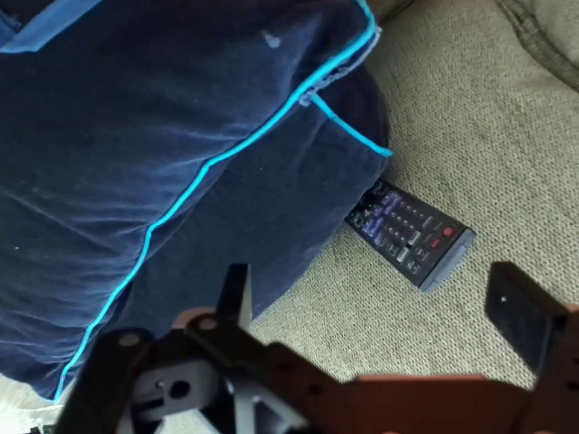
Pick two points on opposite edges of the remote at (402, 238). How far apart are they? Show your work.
True size: about 4.8 cm
Opposite edges: (387, 259), (429, 205)
Size in pixels = sqrt((429 - 387)^2 + (259 - 205)^2) = 68 px
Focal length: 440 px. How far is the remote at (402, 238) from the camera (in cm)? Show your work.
Distance from the camera = focal length * true size / size in pixels = 440 * 4.8 / 68 = 31.1 cm
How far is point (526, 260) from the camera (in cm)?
32.2
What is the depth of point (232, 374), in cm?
9.6
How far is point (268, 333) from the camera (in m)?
0.466
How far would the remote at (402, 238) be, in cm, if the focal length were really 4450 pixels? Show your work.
Distance from the camera = focal length * true size / size in pixels = 4450 * 4.8 / 68 = 314.1 cm
